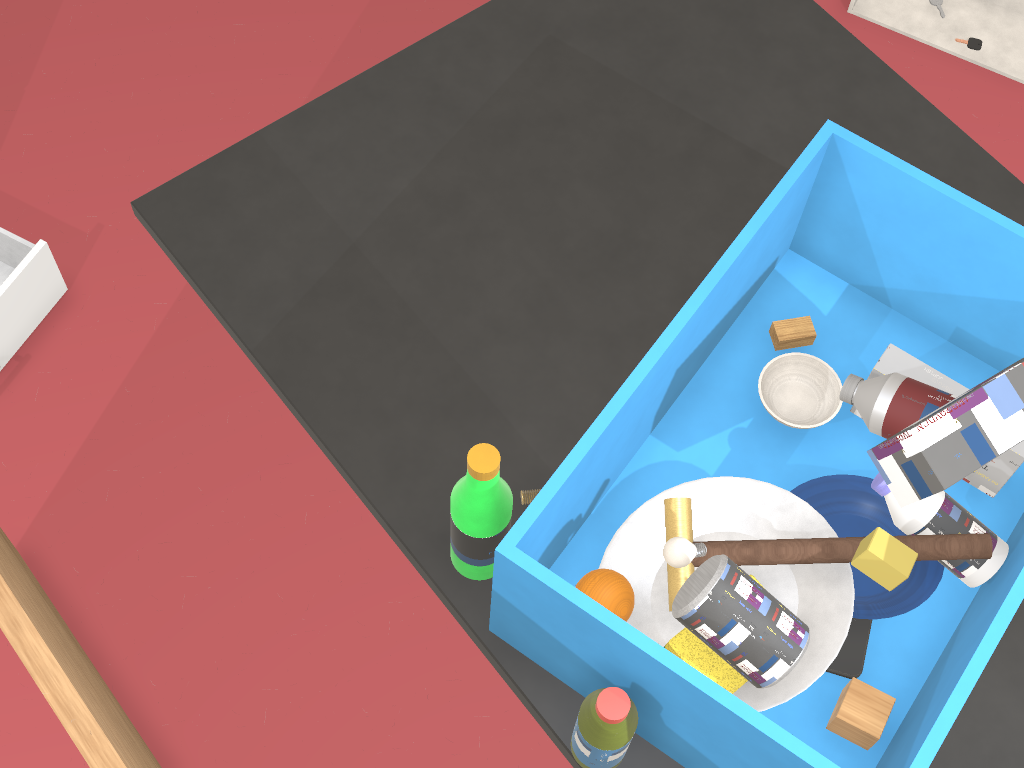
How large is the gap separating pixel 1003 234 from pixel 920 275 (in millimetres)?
137

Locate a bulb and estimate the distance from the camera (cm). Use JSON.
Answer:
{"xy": [682, 551], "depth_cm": 133.8}

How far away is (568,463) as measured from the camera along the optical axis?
1.28 m

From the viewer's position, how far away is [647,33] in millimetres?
1816

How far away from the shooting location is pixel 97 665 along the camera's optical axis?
2.04m

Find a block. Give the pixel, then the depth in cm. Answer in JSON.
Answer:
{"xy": [884, 559], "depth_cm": 132.5}

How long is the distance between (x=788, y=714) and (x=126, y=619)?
1.08 meters

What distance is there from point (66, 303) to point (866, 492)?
1411 millimetres

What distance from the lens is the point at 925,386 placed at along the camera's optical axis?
1.42m

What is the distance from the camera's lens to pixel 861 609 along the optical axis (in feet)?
4.59

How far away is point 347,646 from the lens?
206.5 centimetres

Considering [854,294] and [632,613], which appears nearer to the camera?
[632,613]

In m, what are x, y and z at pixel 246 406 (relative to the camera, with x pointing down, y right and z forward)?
(0.036, -0.424, 2.246)

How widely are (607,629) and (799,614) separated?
10.54 inches

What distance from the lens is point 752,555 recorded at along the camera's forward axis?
1.37 m

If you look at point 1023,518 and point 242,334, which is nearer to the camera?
point 1023,518

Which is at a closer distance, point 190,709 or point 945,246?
point 945,246

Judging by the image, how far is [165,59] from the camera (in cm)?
257.9

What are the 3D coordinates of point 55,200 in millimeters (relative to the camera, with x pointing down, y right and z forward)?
(-316, -786, 2421)
